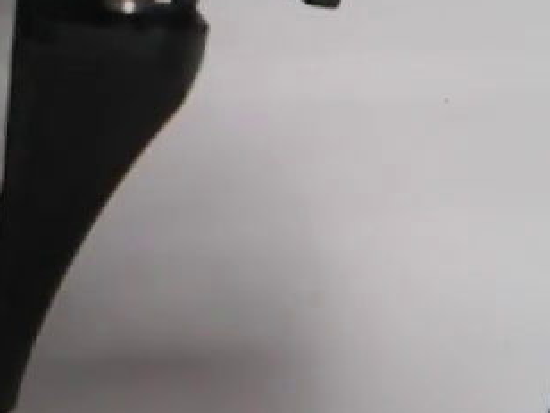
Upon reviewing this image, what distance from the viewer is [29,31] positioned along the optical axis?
0.106 metres

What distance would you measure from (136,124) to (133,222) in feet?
0.220

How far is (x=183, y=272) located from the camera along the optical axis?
0.583 ft

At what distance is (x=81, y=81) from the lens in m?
0.110

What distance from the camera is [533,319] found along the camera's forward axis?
190 mm

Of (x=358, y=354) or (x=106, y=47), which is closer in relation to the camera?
(x=106, y=47)

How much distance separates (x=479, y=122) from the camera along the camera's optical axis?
0.677 ft

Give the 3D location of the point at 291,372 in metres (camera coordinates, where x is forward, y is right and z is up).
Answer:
(0.175, 0.003, -0.033)

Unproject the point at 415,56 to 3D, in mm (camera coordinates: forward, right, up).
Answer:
(210, 32, 35)

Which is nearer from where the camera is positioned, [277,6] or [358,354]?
[358,354]

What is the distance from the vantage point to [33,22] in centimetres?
10.6

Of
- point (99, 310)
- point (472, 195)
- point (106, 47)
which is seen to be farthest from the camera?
point (472, 195)

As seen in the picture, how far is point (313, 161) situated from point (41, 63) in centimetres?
9.4

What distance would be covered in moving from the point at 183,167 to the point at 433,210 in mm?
55

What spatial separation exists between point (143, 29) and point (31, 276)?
0.042 metres

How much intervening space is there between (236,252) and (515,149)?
2.74 inches

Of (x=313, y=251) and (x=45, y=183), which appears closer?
(x=45, y=183)

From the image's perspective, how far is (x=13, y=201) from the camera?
119 mm

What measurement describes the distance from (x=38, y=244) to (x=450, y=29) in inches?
5.02

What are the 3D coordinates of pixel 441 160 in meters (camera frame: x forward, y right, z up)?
(0.201, 0.037, 0.010)

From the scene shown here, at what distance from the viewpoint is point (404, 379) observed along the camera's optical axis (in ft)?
0.588

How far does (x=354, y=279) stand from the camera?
0.607 ft

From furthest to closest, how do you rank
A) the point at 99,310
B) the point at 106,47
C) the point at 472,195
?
the point at 472,195 > the point at 99,310 > the point at 106,47
